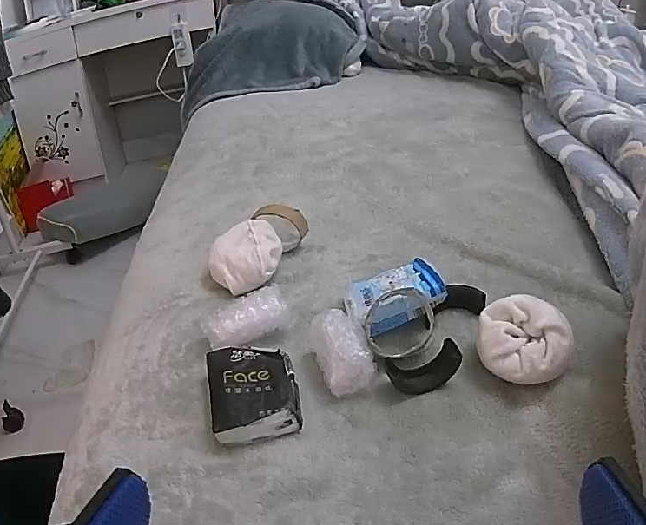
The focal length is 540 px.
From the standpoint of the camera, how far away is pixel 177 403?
0.35 m

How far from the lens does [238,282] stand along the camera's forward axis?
45.3 centimetres

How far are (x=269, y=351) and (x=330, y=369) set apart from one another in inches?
1.81

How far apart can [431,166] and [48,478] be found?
0.61 m

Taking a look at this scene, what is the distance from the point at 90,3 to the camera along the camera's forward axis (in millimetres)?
1687

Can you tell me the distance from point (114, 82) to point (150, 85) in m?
0.15

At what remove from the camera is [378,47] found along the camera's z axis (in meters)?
1.20

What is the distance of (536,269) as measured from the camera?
43.6cm

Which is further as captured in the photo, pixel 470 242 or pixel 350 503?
pixel 470 242

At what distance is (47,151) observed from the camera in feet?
5.62

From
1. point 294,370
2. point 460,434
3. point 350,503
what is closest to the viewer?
point 350,503

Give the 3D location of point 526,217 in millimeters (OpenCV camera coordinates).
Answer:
(213, -50, 534)

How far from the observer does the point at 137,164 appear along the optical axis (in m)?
2.04

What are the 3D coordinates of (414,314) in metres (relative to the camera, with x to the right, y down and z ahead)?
(0.067, 0.038, 0.385)

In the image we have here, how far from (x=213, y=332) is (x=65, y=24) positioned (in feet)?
5.28

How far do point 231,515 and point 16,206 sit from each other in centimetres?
167.2

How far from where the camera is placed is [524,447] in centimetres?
28.8

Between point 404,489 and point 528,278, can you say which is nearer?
point 404,489

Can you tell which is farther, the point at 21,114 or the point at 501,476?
the point at 21,114

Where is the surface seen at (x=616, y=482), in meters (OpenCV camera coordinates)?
(0.060, 0.044, 0.090)

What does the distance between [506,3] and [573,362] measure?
88.7 cm

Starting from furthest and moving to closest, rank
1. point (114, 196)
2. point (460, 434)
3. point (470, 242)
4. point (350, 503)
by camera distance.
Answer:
point (114, 196), point (470, 242), point (460, 434), point (350, 503)

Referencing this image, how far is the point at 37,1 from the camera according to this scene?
64.39 inches
